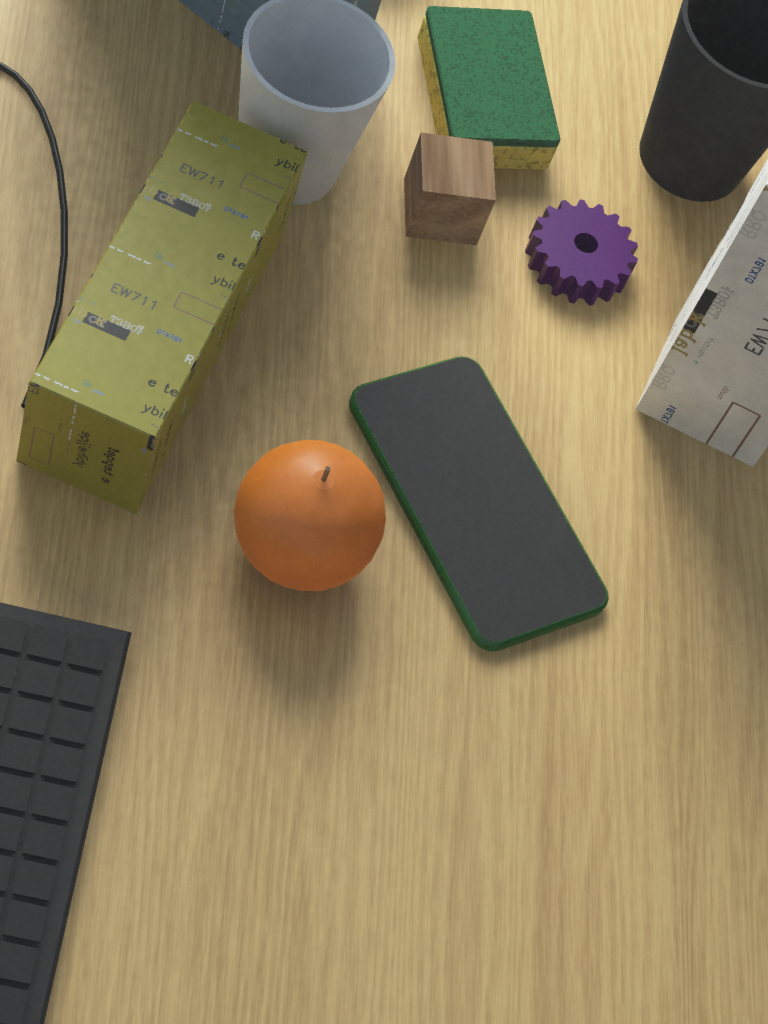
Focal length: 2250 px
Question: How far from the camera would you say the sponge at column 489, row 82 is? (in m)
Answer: 1.26 metres.

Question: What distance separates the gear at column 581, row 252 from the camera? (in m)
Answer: 1.22 metres.

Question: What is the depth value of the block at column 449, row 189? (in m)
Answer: 1.20 metres.

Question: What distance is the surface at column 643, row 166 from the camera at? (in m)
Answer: 1.29 metres.

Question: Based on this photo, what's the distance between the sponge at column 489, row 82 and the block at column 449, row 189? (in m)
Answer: 0.10 metres.

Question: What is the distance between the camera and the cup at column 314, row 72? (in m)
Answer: 1.21 metres.

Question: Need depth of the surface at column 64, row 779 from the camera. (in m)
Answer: 1.00 metres.

